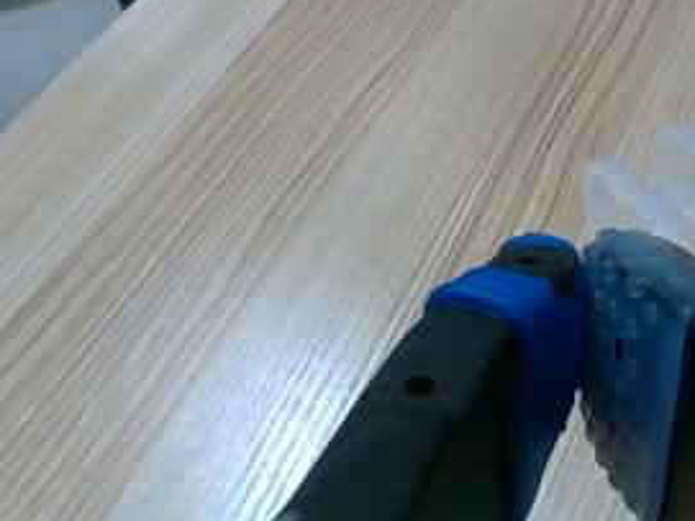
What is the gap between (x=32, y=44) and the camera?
1.938m

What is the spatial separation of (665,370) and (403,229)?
267 mm

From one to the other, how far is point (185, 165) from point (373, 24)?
0.107 m

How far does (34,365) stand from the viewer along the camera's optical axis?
35.8 cm

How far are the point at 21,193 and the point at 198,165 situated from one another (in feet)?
0.231

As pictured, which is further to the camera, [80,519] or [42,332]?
[42,332]

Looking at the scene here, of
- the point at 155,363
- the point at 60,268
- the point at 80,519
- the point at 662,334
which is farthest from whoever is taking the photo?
the point at 60,268

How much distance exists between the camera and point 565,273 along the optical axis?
0.107 meters

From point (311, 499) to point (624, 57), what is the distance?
35.9 centimetres

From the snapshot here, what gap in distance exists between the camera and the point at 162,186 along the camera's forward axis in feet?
1.331

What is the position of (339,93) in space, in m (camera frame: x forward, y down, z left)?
(0.422, -0.069, 0.002)

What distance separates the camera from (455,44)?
1.403 ft

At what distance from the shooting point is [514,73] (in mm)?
407

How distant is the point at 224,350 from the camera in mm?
344

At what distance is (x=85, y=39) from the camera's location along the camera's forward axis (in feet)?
6.304

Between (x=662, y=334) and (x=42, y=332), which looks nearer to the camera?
(x=662, y=334)

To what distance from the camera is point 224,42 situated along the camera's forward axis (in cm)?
46.2

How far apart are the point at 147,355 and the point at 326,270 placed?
0.215ft

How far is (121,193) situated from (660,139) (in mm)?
208

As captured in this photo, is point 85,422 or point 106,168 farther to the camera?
point 106,168

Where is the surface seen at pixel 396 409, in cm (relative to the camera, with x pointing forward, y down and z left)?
(8.6, 1.3, -0.4)

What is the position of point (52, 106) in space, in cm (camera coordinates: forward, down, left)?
(45.4, -6.6, 12.5)

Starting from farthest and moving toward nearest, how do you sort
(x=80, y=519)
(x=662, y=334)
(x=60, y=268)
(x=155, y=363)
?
(x=60, y=268) → (x=155, y=363) → (x=80, y=519) → (x=662, y=334)
